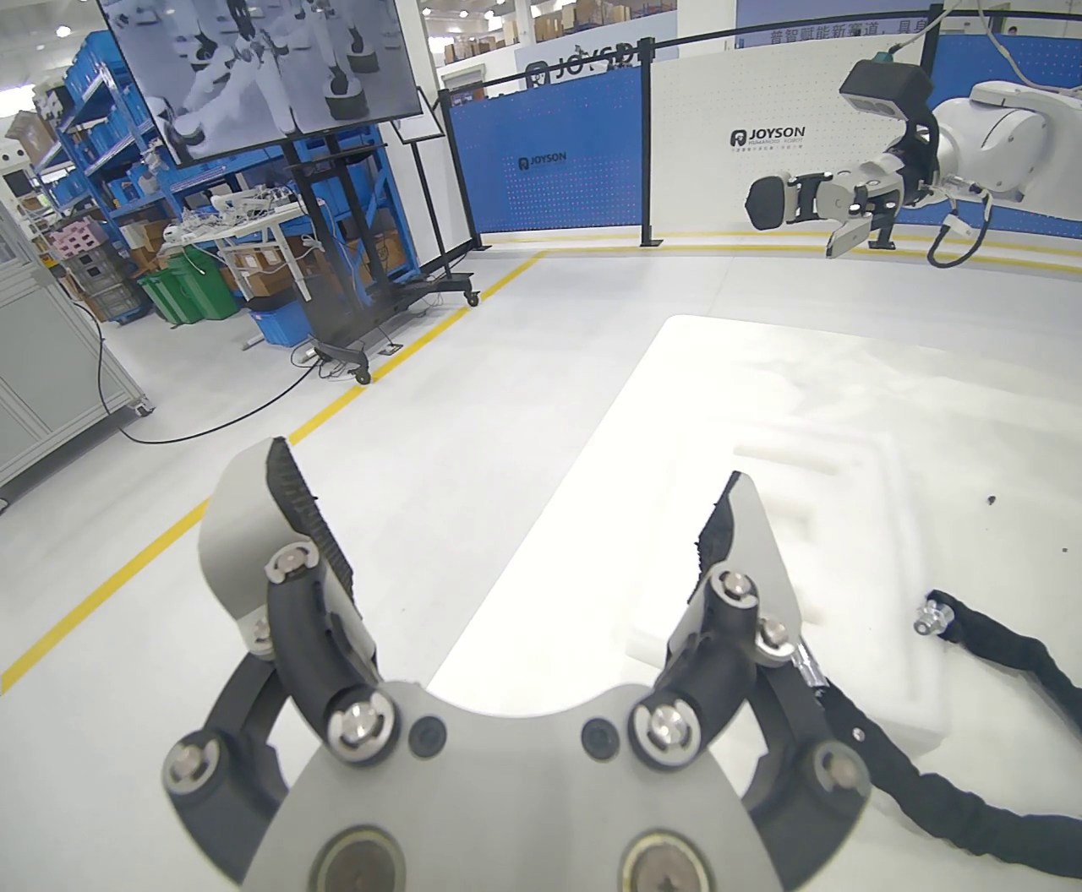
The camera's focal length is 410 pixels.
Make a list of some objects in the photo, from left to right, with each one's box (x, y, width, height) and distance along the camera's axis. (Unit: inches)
- large monitor: [100, 0, 320, 166]; 52.0 in
- cardboard box: [129, 247, 34, 31]; 150.4 in
- green plastic bin: [139, 269, 65, 56]; 134.6 in
- white table: [166, 202, 146, 100]; 105.3 in
- green plastic bin: [168, 247, 71, 73]; 127.9 in
- cardboard box: [241, 268, 53, 28]; 102.9 in
- blue plastic bin: [249, 301, 63, 46]; 101.3 in
- black monitor stand: [281, 134, 198, 250]; 86.2 in
- cardboard box: [347, 230, 60, 56]; 113.4 in
- blue partition panel: [451, 68, 191, 164]; 108.9 in
- white foam tray: [627, 419, 320, 336]; 14.1 in
- white partition panel: [652, 36, 252, 197]; 88.6 in

